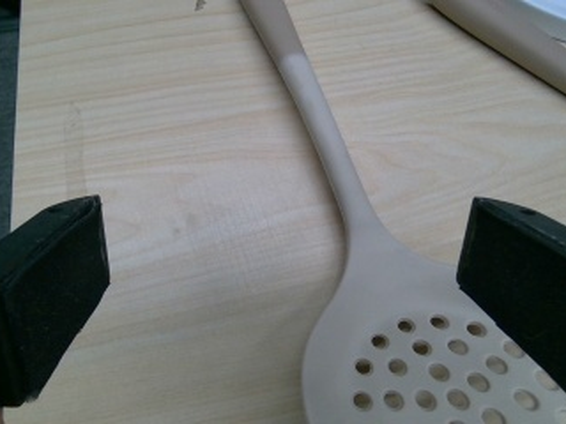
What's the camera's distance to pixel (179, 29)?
Approx. 22.7 centimetres.
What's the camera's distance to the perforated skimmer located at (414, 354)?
Approx. 14.6 centimetres.
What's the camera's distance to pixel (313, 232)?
Approx. 17.9 centimetres.
